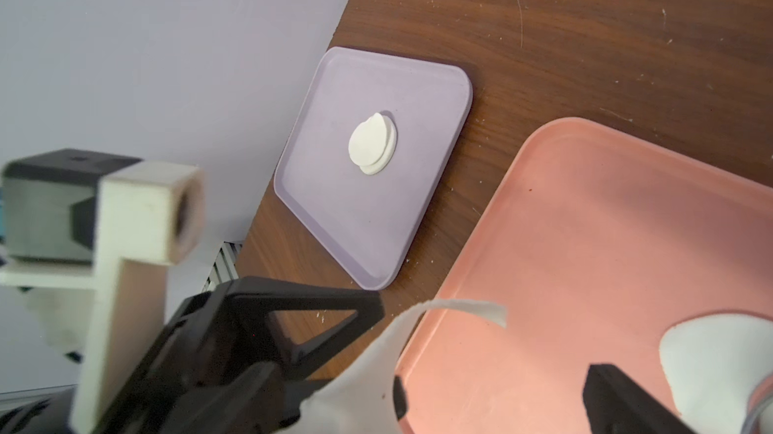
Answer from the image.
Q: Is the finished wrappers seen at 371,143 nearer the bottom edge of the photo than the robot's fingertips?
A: No.
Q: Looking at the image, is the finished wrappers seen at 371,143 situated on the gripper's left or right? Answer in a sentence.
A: Horizontally, the finished wrappers seen at 371,143 is offset from the gripper to the left.
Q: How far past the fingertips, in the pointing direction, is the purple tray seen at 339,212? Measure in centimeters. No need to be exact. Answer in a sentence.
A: Looking down the gripper's axis, the fingertips are behind the purple tray seen at 339,212 by 29cm.
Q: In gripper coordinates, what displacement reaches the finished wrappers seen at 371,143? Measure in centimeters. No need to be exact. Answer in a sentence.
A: Using the gripper's own axes, the move from the fingertips to the finished wrappers seen at 371,143 is 6cm left, 3cm down and 31cm forward.
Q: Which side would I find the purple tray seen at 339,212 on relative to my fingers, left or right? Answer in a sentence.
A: In the photo, the purple tray seen at 339,212 is found to the left of the gripper.
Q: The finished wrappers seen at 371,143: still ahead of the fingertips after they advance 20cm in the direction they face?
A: Yes.
